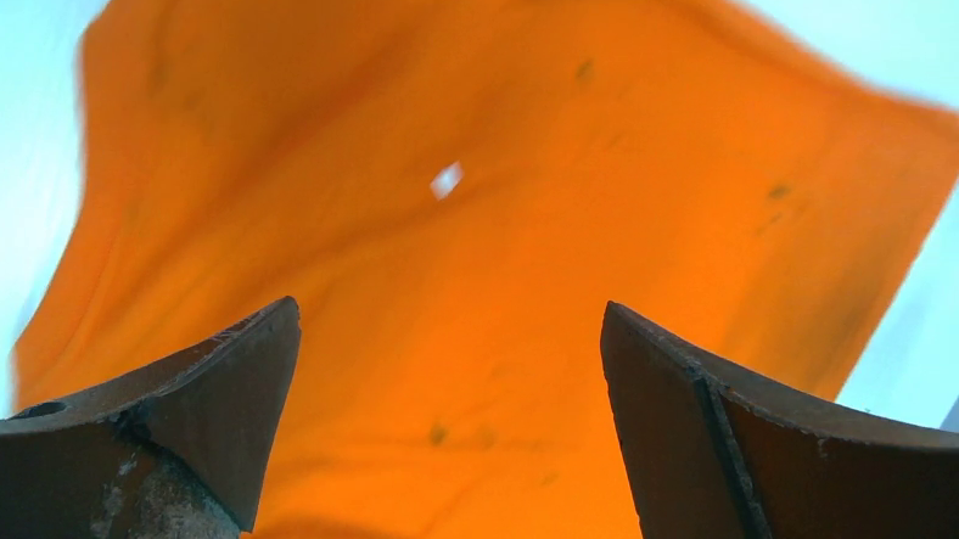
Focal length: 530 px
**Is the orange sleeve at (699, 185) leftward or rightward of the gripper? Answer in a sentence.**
The orange sleeve at (699, 185) lies to the gripper's right.

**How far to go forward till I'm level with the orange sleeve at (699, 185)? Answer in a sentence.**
To be level with the orange sleeve at (699, 185), the gripper must still advance 160 millimetres.

